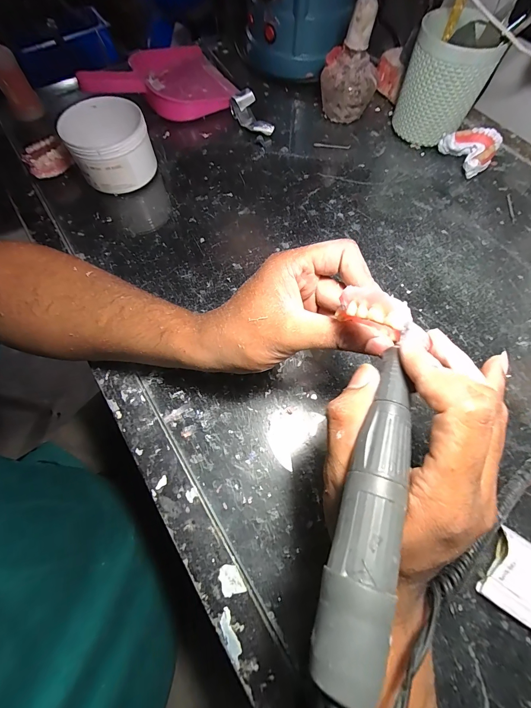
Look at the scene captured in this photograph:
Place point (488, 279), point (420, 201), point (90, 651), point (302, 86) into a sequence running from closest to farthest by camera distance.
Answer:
1. point (90, 651)
2. point (488, 279)
3. point (420, 201)
4. point (302, 86)

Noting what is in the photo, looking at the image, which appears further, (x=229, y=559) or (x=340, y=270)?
(x=229, y=559)

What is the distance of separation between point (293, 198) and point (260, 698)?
0.451 meters

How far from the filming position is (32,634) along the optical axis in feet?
0.656

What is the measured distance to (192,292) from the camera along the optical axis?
1.065 feet

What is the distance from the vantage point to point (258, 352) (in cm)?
20.5

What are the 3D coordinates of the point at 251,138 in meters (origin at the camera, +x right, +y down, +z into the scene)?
(-0.020, -0.295, 0.417)

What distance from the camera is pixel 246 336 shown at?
0.672 ft

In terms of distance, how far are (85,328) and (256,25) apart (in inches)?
20.29

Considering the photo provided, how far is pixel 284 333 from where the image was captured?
0.196 meters

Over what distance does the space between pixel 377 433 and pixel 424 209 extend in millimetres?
342

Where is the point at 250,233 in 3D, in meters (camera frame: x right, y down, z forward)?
(-0.018, -0.140, 0.357)

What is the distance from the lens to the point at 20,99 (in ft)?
1.364

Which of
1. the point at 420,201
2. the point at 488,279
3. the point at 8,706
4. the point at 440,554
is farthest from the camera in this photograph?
the point at 420,201

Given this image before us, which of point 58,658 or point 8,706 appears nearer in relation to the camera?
point 8,706

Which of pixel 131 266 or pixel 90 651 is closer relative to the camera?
pixel 90 651

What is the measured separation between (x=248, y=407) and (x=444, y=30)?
492 mm

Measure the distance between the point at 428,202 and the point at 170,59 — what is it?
0.467 metres

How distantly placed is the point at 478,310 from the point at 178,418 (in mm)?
319

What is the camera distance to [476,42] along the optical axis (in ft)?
1.052

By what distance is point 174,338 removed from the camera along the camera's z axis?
0.750 ft

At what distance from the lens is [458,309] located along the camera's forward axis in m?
0.325

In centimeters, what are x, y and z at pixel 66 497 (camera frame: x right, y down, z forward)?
(-18.9, 13.6, 30.0)
